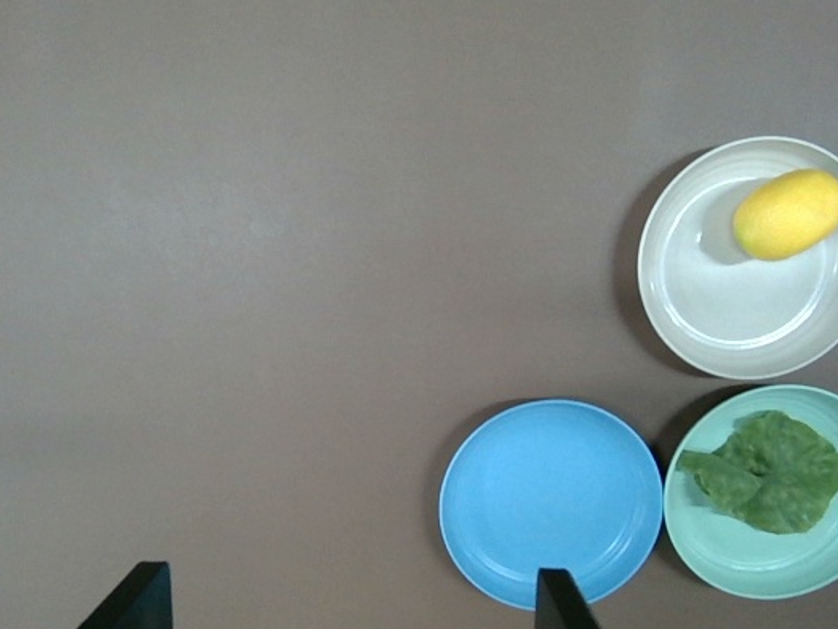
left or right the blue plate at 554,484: right
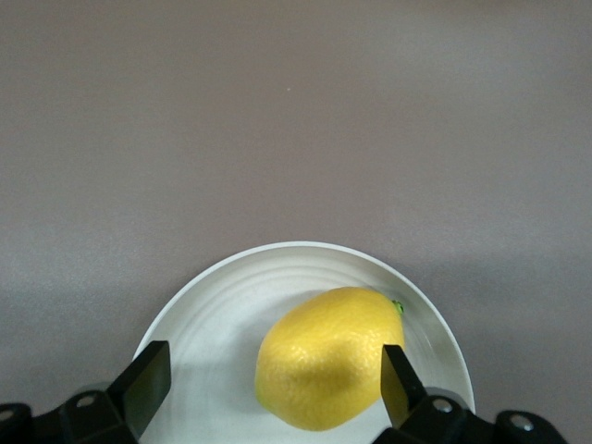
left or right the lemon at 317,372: right
